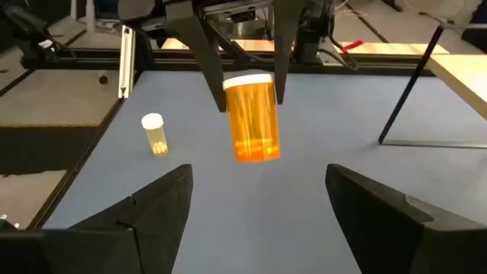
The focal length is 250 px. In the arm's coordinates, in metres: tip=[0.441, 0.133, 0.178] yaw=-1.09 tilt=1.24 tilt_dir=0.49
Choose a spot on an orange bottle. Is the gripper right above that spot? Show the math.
Orange bottle: at (253, 118)
Going straight down, the gripper lands: below the picture
Offset right in the picture ~ -0.002 m
Offset up in the picture ~ 0.083 m
Picture right, in the arm's axes = (cos(yaw), sin(yaw)) = (cos(-1.09), sin(-1.09)) = (0.462, -0.887)
Picture up, in the arm's axes = (-sin(yaw), cos(yaw)) = (0.887, 0.462)
Move = offset right * picture right + offset up * picture up = -0.002 * (0.462, -0.887) + 0.083 * (0.887, 0.462) = (0.073, 0.040) m
New position = tip + move = (0.441, 0.133) + (0.073, 0.040) = (0.514, 0.173) m
Distance to move = sqrt(0.073**2 + 0.040**2) = 0.083 m
Lined up (within 0.02 m)? 0.083 >= 0.02, so no
